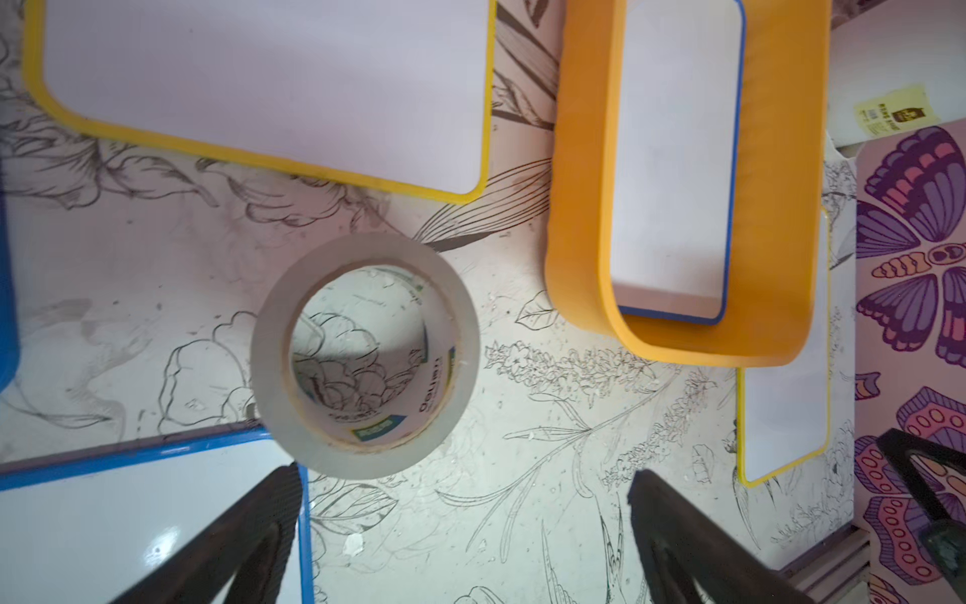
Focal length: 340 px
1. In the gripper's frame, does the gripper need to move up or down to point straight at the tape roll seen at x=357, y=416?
For pointing at the tape roll seen at x=357, y=416, the required vertical shift in gripper coordinates is down.
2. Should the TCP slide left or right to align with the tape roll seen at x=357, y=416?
From the hand's current position, the tape roll seen at x=357, y=416 is to the left.
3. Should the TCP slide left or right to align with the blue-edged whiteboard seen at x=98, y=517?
From the hand's current position, the blue-edged whiteboard seen at x=98, y=517 is to the left.
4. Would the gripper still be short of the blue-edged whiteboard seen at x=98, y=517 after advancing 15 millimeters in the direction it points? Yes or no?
Yes.
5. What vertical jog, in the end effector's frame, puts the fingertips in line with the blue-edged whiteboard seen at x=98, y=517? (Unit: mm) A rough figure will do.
Aligning the fingers with the blue-edged whiteboard seen at x=98, y=517, as seen in the wrist camera, takes a vertical move of 60 millimeters down.
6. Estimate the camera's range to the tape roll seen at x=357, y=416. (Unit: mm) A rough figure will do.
The estimated depth of the tape roll seen at x=357, y=416 from the camera is 188 millimeters.
